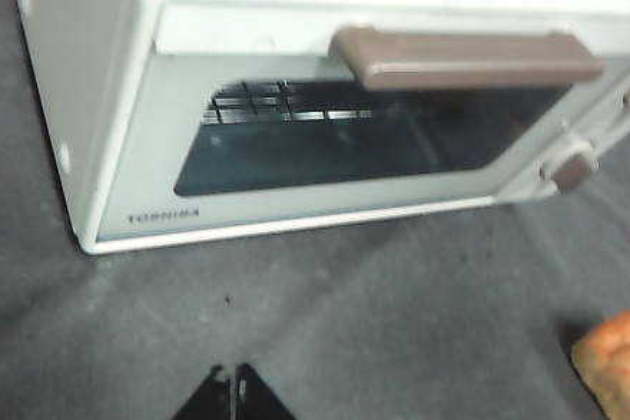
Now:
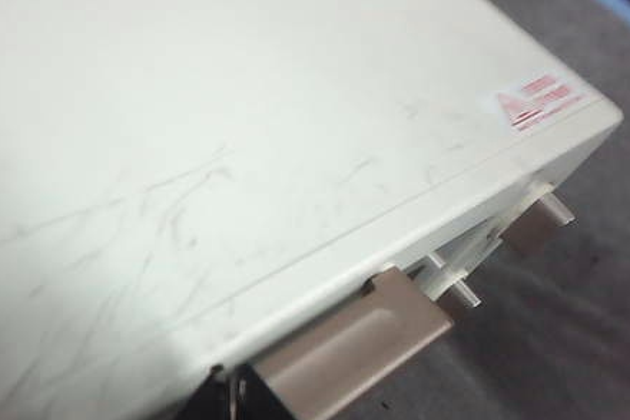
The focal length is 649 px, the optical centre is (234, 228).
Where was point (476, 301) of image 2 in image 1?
[597, 166]
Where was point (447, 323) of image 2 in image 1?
[604, 65]
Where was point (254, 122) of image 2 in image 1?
out of view
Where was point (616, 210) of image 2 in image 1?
out of view
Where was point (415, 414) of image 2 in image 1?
[514, 268]
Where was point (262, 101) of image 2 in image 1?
out of view
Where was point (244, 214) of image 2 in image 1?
out of view
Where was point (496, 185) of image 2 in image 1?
out of view
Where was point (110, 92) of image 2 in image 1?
out of view
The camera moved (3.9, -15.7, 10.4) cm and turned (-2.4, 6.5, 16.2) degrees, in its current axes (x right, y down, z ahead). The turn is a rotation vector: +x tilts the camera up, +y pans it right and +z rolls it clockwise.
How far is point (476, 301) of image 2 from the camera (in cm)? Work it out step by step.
Same point in image 1: (597, 166)
Lens distortion: small
Corrected for the turn = (597, 166) rotated by (2.4, -6.5, -16.2) degrees = (476, 58)
Disparity in y = 58 − 301 = -243 px
Pixels from centre = 58 − 228 = -170 px
Depth = (focal length × move down − pixels from centre × move ahead) ÷ disparity = (649 × (-15.7) − (-170) × 10.4) ÷ (-243) = (-10189.3 − (-1768)) ÷ (-243) = -8421.3 ÷ (-243) = 34.7 cm
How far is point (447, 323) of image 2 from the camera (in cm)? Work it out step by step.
Same point in image 1: (604, 65)
Lens distortion: small
Corrected for the turn = (604, 65) rotated by (2.4, -6.5, -16.2) degrees = (457, -38)
Disparity in y = -38 − 323 = -361 px
Pixels from centre = -38 − 228 = -266 px
Depth = (focal length × move down − pixels from centre × move ahead) ÷ disparity = (649 × (-15.7) − (-266) × 10.4) ÷ (-361) = (-10189.3 − (-2766.4)) ÷ (-361) = -7422.9 ÷ (-361) = 20.6 cm
